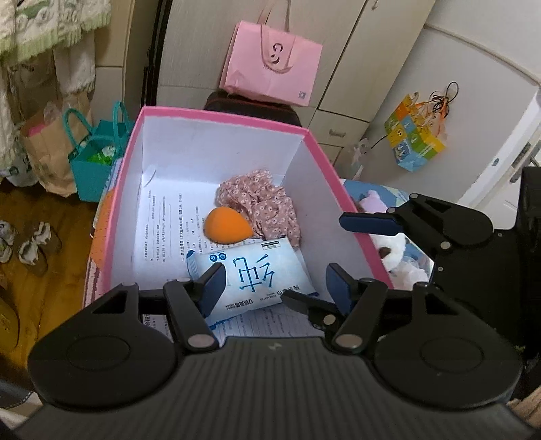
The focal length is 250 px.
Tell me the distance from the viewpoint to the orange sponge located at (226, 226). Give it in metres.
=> 0.269 metres
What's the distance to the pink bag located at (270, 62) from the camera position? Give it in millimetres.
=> 771 millimetres
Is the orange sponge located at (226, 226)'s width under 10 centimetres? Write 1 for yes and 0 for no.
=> 1
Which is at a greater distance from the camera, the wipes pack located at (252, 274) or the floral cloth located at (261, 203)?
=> the floral cloth
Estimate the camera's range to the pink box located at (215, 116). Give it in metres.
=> 0.268 metres
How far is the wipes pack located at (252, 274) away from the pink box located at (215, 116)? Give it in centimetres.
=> 17.8 centimetres
